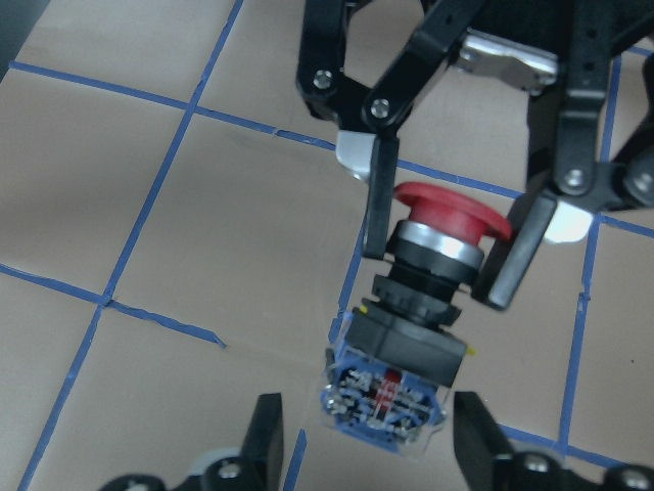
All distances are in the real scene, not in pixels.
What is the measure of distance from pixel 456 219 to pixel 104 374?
43.8 cm

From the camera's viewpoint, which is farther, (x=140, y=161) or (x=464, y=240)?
(x=140, y=161)

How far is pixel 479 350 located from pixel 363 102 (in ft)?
1.26

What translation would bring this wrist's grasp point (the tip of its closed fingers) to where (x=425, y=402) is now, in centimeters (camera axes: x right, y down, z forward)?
(2.4, 0.2, 2.2)

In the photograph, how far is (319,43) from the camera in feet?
0.53

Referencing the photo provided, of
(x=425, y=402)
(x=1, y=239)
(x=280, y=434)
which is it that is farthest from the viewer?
(x=1, y=239)

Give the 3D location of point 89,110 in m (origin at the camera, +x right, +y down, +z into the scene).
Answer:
(-0.288, -0.163, 0.567)

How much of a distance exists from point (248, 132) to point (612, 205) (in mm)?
463

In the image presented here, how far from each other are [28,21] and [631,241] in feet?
2.54

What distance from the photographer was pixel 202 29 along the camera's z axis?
23.66 inches

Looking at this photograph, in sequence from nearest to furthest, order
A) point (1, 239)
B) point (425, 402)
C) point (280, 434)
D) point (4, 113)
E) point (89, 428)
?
point (280, 434), point (425, 402), point (89, 428), point (1, 239), point (4, 113)

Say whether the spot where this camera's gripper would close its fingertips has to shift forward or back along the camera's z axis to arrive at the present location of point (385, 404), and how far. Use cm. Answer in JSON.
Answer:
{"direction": "forward", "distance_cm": 2.0}

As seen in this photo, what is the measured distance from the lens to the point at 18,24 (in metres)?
0.60

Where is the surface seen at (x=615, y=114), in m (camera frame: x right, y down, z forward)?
(0.340, -0.159, 0.562)

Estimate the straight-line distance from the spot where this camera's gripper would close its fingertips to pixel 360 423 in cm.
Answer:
3.1

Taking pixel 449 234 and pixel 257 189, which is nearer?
pixel 449 234

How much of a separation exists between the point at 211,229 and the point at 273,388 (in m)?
0.18

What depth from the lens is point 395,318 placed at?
157 millimetres

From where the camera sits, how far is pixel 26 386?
473 millimetres

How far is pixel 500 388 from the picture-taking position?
470 mm

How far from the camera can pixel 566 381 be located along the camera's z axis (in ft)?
1.55

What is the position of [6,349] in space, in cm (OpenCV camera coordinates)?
(-33.1, 10.4, 48.4)

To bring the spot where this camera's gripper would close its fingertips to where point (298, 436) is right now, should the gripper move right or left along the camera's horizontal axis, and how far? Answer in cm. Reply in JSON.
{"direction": "left", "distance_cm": 4.2}

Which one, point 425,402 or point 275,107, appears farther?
point 275,107

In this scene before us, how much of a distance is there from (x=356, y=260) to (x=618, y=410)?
29.7 centimetres

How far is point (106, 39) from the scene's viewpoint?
1.960ft

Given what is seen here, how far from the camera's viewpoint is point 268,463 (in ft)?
0.39
